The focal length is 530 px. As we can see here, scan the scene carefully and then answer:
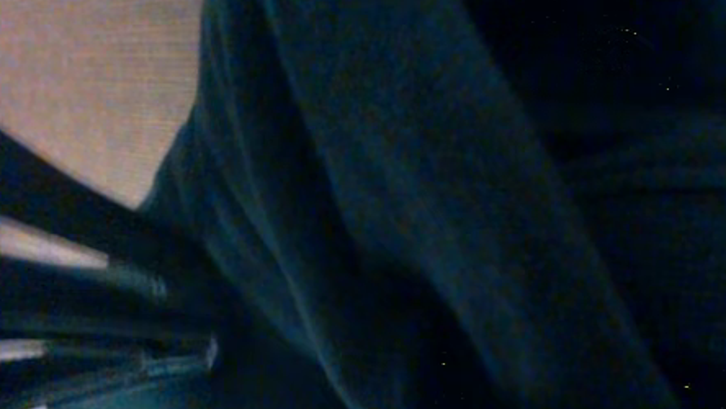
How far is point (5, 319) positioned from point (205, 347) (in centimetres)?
3.2

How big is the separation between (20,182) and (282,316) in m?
0.049

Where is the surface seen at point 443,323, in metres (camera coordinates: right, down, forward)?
(0.013, 0.018, 0.080)

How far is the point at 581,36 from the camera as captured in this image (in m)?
0.076

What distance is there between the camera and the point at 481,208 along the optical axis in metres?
0.073

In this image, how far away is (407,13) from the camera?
79 millimetres

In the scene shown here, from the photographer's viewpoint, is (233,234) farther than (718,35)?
Yes

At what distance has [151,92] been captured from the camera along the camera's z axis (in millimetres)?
179

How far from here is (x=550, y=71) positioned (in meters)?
0.080

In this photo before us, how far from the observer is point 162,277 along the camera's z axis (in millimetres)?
106

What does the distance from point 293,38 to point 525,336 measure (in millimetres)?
59

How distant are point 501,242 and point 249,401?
7.2 centimetres

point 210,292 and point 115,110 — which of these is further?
point 115,110

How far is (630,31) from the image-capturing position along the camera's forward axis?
72 mm

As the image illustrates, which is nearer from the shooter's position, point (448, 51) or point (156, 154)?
point (448, 51)

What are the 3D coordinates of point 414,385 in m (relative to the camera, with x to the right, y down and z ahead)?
(0.008, 0.028, 0.080)

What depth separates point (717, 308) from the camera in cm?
6.6

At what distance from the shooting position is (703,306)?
2.62 inches

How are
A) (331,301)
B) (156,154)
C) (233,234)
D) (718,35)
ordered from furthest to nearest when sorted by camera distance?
(156,154), (233,234), (331,301), (718,35)

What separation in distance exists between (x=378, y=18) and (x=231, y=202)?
0.160 feet

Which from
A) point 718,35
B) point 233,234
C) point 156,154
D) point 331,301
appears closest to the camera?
point 718,35

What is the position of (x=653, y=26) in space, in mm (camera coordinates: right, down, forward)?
(40, -25, 70)
